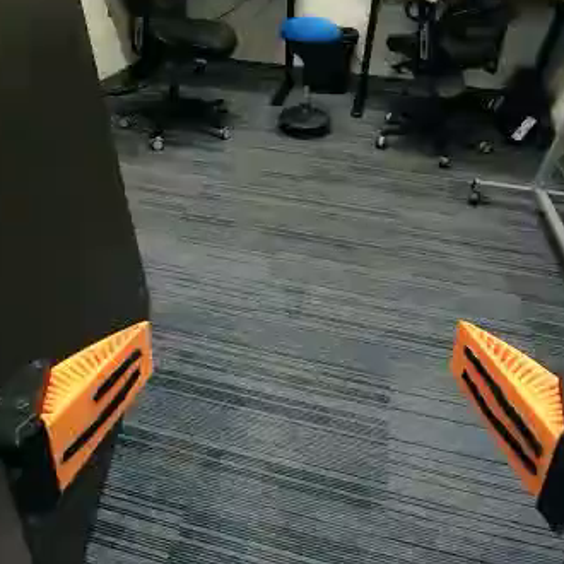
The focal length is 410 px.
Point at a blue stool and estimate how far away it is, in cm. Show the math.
Position in the image: (311, 31)
Opposite edges: (309, 137), (311, 18)
Size in pixels = √((311 − 309)² + (137 − 18)²) = 119 px
Physical size ≈ 60.5 cm
Distance from the camera = focal length × physical size / size in pixels = 410 × 60.5 / 119 = 208.4 cm
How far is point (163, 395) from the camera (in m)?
1.112
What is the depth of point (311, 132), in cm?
235.9
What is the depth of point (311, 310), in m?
1.373
